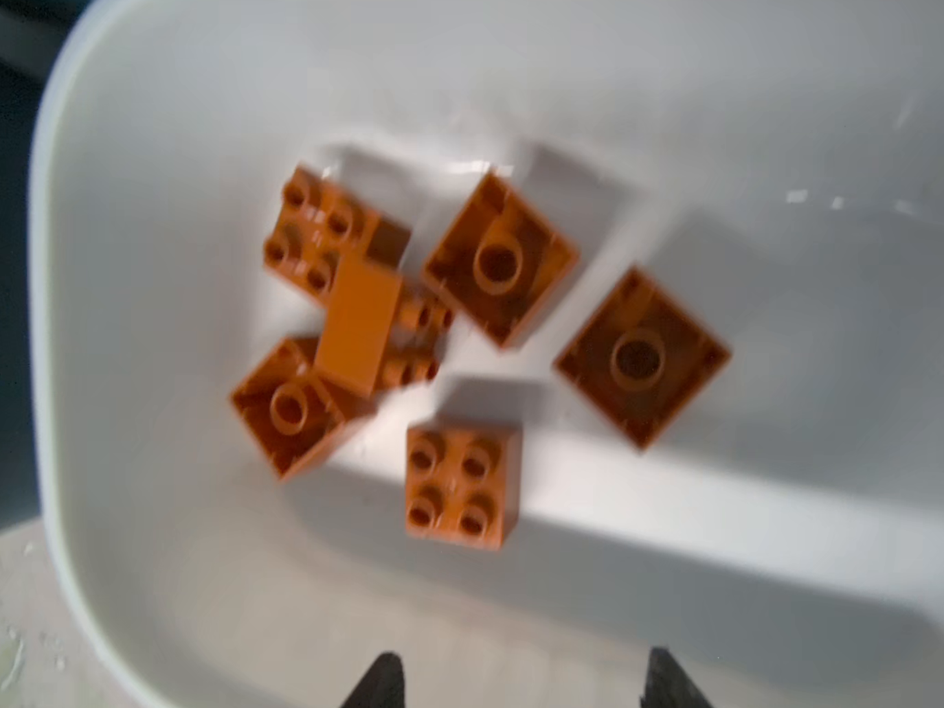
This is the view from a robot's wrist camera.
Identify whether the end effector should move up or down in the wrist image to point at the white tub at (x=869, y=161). Up
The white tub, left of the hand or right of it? Right
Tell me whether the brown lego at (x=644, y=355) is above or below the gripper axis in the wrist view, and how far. 4.5 centimetres up
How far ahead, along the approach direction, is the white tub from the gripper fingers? Approximately 5.8 centimetres
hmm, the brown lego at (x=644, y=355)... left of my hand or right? Right
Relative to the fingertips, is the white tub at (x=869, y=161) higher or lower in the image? Higher
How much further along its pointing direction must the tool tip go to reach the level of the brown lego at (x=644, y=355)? Approximately 5.2 centimetres
